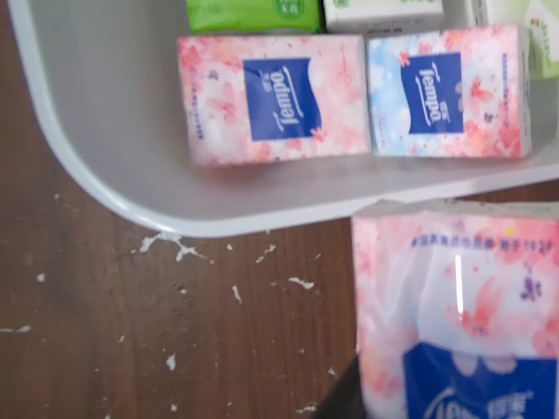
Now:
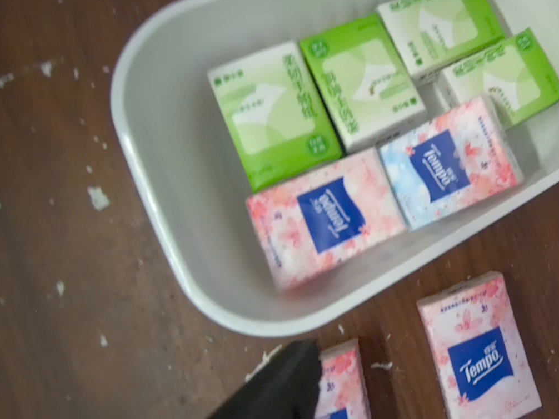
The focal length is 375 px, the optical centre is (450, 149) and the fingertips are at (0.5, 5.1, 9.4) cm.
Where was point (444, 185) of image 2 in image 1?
[431, 119]
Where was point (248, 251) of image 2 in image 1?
[169, 104]
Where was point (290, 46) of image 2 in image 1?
out of view
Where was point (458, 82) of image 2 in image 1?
out of view
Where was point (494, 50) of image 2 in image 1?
out of view
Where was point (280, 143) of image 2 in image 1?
out of view
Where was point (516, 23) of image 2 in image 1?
out of view
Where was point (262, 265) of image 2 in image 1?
[180, 128]
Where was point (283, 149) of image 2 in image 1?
out of view
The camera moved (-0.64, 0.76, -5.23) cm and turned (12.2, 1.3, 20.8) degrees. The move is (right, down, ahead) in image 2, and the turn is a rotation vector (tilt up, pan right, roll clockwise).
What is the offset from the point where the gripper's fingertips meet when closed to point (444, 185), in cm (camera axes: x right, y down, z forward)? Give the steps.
Match in image 1: (431, 119)
Lens distortion: small, but non-square pixels can throw off triangulation
Depth: about 22.2 cm
Right of the camera: about -0.4 cm
Down from the camera: about 1.9 cm
Offset = (right, down, depth) - fingertips = (-0.4, 1.9, 22.2) - (0.5, 5.1, 9.4) = (-0.9, -3.2, 12.8) cm
Would closing now pinch that exact spot? no
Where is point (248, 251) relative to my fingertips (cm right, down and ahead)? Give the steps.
Match in image 1: (169, 104)
Lens distortion: small
Corrected for the turn = (169, 104) rotated by (-12.2, -1.3, -20.8) degrees = (165, 291)
Disparity in x = 165 - 248 = -83 px
Pixels from centre = 165 - 450 = -285 px
Depth = (focal length * move right - pixels from centre * move ahead) / disparity = (375 * (-0.64) - (-285) * (-5.23)) / (-83) = (-240 - 1490.55) / (-83) = -1730.55 / (-83) = 20.8 cm
Right of the camera: about -11.3 cm
Down from the camera: about 5.3 cm
Offset = (right, down, depth) - fingertips = (-11.3, 5.3, 20.8) - (0.5, 5.1, 9.4) = (-11.8, 0.2, 11.4) cm
Would closing now pinch that exact spot? no
